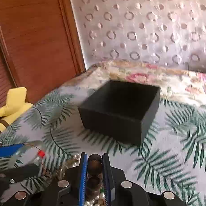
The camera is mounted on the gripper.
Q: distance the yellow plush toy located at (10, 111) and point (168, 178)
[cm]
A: 69.1 cm
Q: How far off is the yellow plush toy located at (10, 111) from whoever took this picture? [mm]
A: 571 mm
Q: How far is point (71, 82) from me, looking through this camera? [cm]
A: 114.4 cm
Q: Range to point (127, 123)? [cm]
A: 20.8 cm
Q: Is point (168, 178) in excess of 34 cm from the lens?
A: no
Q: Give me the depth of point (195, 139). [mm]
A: 212 mm
